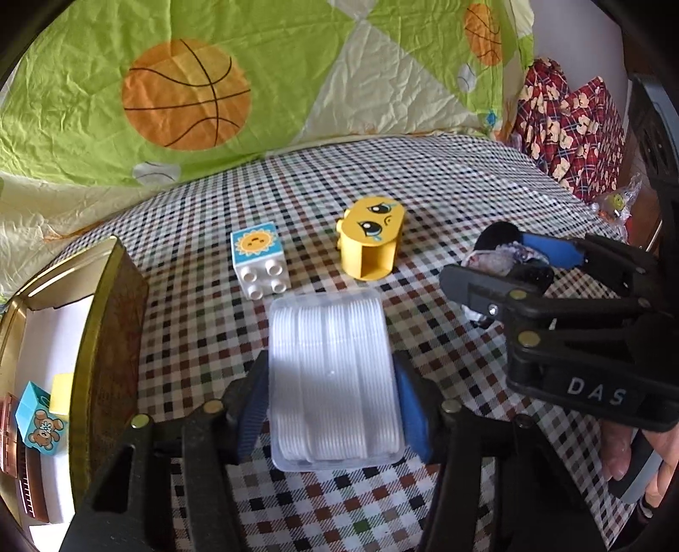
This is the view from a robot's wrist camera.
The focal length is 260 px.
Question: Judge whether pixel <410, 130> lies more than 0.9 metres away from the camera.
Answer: no

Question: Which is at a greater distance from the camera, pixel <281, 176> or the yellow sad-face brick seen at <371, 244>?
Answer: pixel <281, 176>

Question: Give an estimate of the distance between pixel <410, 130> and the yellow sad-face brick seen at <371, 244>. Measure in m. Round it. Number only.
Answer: 0.36

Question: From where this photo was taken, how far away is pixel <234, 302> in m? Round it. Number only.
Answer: 0.16

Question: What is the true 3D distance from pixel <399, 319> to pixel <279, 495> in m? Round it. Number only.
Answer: 0.12

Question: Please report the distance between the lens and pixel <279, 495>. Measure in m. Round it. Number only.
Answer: 0.09

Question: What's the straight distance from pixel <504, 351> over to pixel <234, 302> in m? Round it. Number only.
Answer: 0.18

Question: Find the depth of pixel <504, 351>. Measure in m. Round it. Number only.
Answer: 0.13

